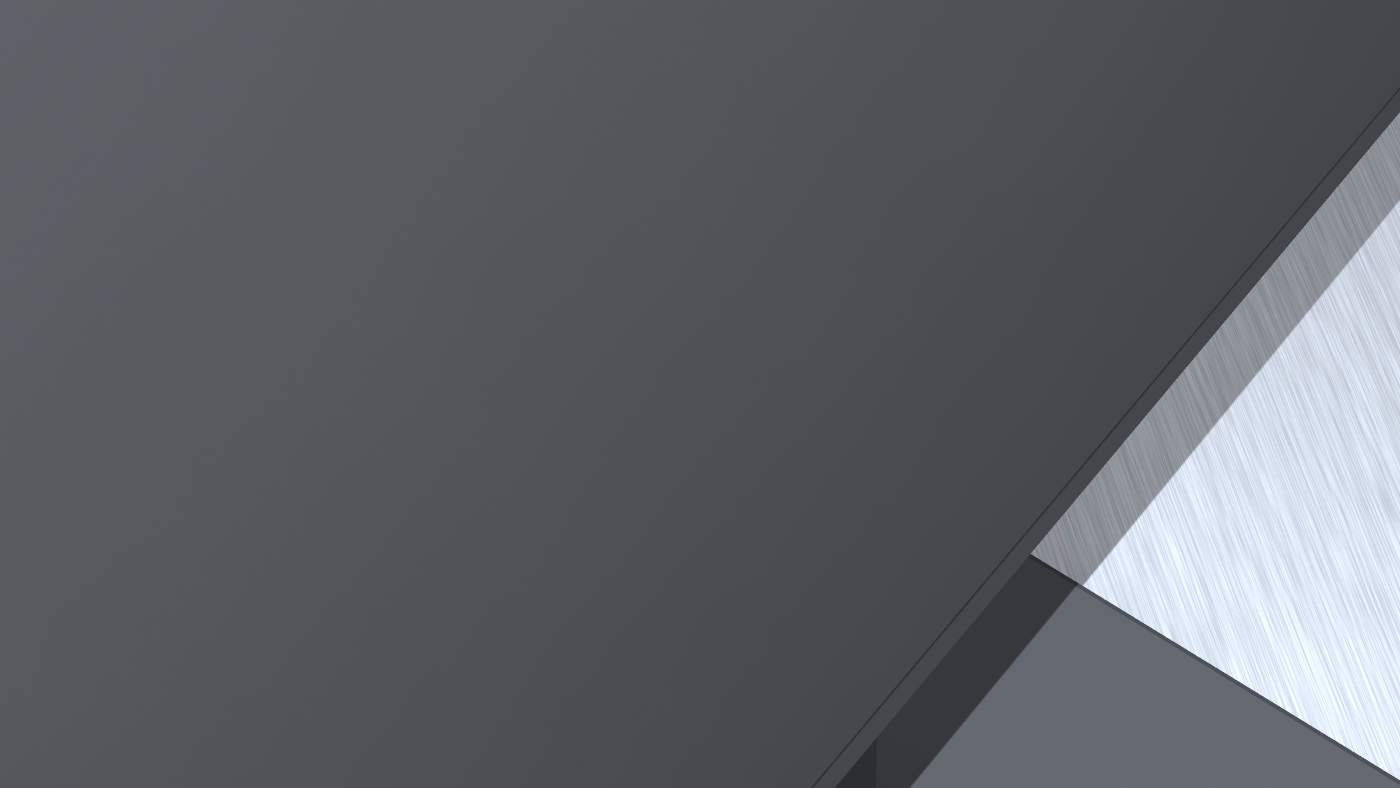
The surface at (680, 391) appears at a camera distance of 0.417 m.
Of the surface at (1377, 391) and the surface at (704, 125), the one sitting further away is the surface at (1377, 391).
The distance between the lens and the surface at (994, 506) is 0.546 m.
